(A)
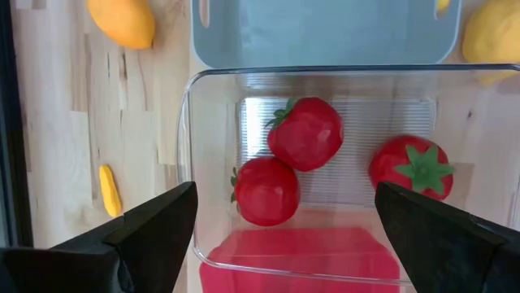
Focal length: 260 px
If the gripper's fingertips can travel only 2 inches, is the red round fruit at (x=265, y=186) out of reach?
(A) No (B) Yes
B

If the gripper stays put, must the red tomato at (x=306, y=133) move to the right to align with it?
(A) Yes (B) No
B

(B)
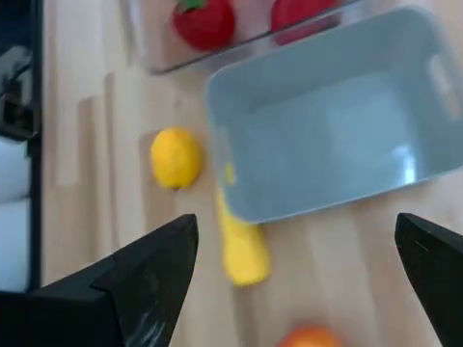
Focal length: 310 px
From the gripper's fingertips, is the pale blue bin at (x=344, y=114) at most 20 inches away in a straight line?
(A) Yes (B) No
A

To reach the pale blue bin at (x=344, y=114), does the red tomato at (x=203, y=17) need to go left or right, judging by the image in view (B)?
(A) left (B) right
B

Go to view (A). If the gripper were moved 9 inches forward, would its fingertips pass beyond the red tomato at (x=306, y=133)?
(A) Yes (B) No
A

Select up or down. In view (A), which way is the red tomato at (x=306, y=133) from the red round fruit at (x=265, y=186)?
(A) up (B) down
A

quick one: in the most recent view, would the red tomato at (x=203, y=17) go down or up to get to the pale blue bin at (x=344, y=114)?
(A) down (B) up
A

